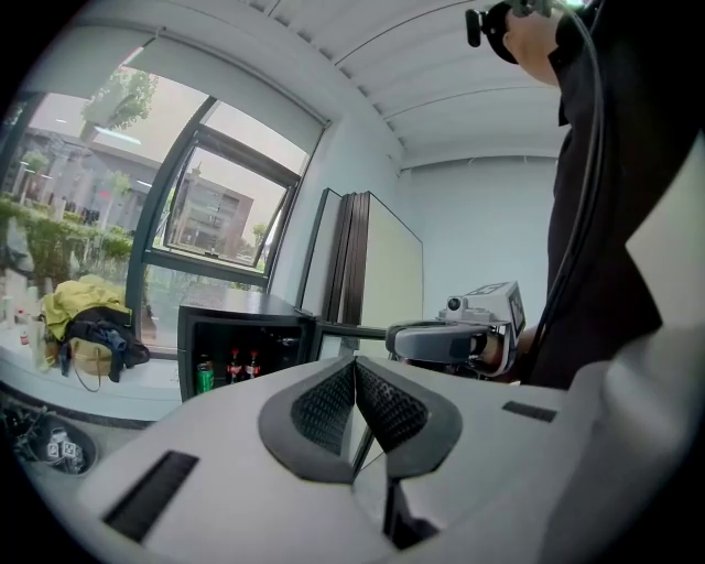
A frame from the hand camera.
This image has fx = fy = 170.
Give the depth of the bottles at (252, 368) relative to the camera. about 0.56 meters
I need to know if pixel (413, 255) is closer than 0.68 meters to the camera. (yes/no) no
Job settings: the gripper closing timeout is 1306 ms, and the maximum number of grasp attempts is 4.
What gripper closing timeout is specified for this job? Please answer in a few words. 1306 ms
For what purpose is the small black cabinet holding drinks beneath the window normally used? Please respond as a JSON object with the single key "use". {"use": "keeping drinks and food cold"}
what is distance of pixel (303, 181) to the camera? about 1.21 meters
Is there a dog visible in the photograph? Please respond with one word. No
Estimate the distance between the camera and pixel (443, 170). about 1.51 meters
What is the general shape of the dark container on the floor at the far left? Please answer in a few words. Round, like a tub
